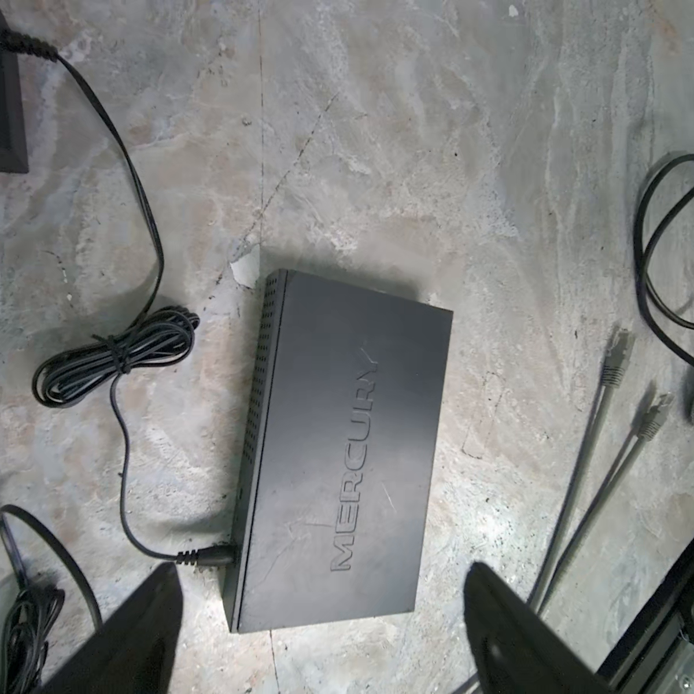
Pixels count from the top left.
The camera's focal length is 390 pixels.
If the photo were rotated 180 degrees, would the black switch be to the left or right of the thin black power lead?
left
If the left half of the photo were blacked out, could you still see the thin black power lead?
no
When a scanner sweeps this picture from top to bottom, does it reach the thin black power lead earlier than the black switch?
yes
